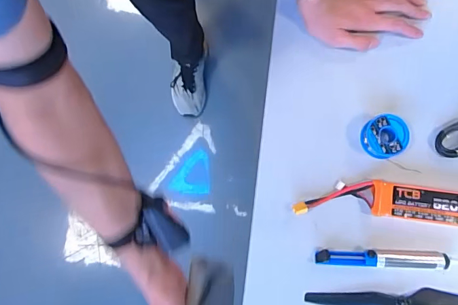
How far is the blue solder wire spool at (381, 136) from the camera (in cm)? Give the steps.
Edges: (359, 136), (409, 136)
Real size ≈ 6.5 cm
Apparent size = 409 - 359 = 50 px
Focal length ≈ 380 px
Depth = focal length * real size / apparent size = 380 * 6.5 / 50 = 49.4 cm
